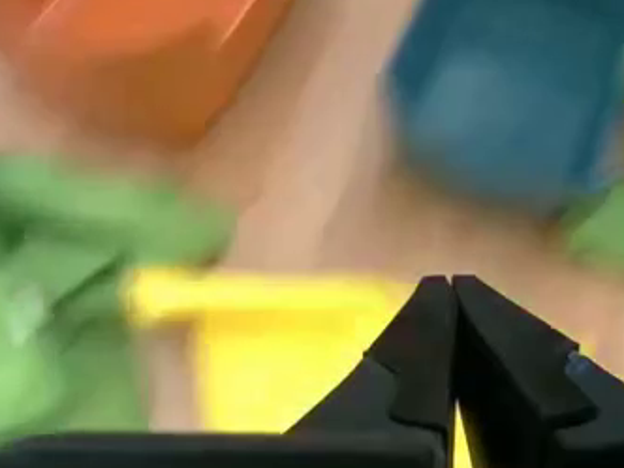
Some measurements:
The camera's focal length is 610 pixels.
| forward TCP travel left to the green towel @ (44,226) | 25 cm. |
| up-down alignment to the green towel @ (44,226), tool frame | 8 cm down. |
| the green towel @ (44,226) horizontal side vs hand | Left. |
